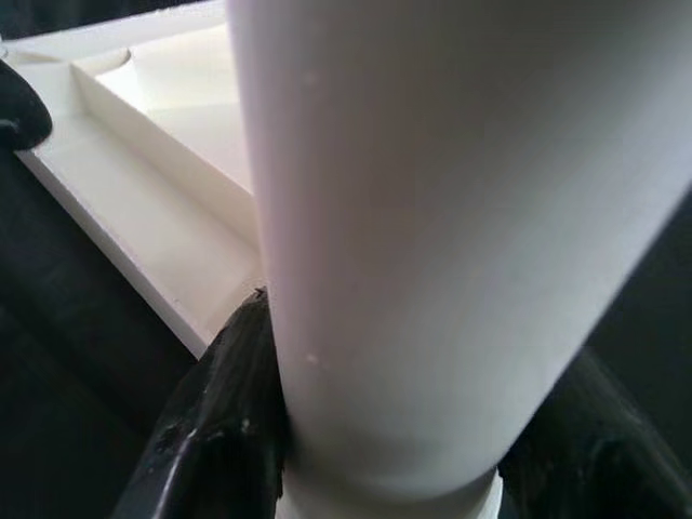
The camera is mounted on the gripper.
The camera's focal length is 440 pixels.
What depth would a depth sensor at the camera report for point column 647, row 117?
4.5 cm
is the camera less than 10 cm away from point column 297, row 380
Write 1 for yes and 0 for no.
1
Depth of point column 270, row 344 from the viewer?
6.5 cm
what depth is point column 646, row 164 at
4.8 cm
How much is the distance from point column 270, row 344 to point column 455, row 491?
3.4 cm
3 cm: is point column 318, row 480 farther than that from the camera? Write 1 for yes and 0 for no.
1
